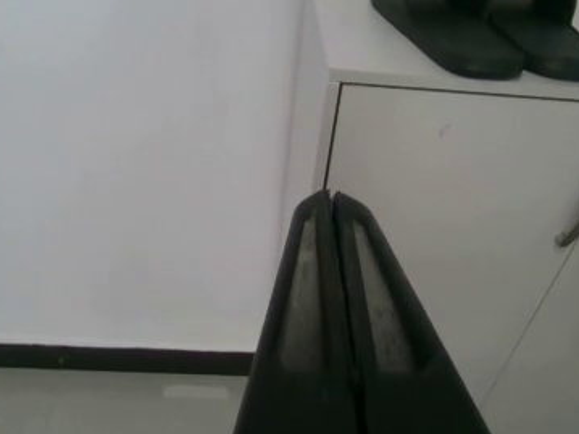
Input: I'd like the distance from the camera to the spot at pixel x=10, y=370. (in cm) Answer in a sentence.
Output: The range from the camera to the spot at pixel x=10, y=370 is 74.2 cm.
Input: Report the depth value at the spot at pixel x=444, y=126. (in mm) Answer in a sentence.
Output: Relative to the camera, the spot at pixel x=444, y=126 sits at a depth of 305 mm.
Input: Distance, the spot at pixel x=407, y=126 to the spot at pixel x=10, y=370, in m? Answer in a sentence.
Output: The vector from the spot at pixel x=407, y=126 to the spot at pixel x=10, y=370 has a length of 0.694 m.
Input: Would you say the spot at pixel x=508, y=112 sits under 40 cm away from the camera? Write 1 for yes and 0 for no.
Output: 1
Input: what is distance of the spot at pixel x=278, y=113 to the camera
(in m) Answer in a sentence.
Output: In camera coordinates, the spot at pixel x=278, y=113 has a depth of 0.528 m.
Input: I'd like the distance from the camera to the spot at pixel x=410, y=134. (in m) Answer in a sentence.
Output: From the lens, the spot at pixel x=410, y=134 is about 0.306 m away.
